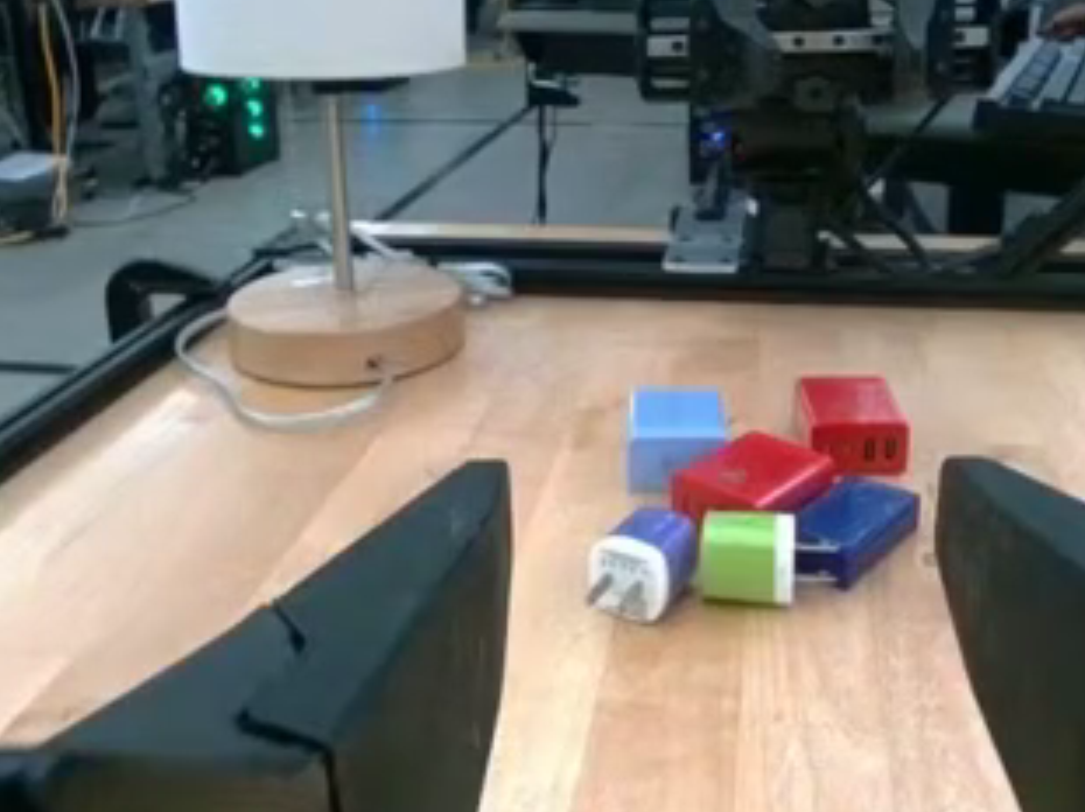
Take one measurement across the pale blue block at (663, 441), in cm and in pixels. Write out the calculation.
Physical span: about 4.3 cm
Edges: (628, 441), (726, 441)
Apparent span = 726 - 628 = 98 px
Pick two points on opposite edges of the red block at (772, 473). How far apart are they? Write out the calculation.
Physical span: about 6.6 cm
Edges: (675, 481), (832, 469)
Apparent span = sqrt((832 - 675)^2 + (481 - 469)^2) = 157 px
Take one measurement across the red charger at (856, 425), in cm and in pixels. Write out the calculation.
Physical span: about 4.8 cm
Edges: (796, 425), (904, 425)
Apparent span = 904 - 796 = 108 px
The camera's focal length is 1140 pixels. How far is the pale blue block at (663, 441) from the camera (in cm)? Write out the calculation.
Depth = focal length * physical span / apparent span = 1140 * 4.3 / 98 = 50.0 cm
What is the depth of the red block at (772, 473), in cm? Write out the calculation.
Depth = focal length * physical span / apparent span = 1140 * 6.6 / 157 = 47.9 cm
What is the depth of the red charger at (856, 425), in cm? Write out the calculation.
Depth = focal length * physical span / apparent span = 1140 * 4.8 / 108 = 50.7 cm
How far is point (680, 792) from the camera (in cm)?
33.6
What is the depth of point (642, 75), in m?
0.58
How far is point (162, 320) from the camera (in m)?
0.69
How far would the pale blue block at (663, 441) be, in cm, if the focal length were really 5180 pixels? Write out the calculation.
Depth = focal length * physical span / apparent span = 5180 * 4.3 / 98 = 227.3 cm
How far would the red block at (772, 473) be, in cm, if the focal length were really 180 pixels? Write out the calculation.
Depth = focal length * physical span / apparent span = 180 * 6.6 / 157 = 7.6 cm
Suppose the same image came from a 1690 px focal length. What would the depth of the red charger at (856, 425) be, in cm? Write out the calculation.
Depth = focal length * physical span / apparent span = 1690 * 4.8 / 108 = 75.1 cm
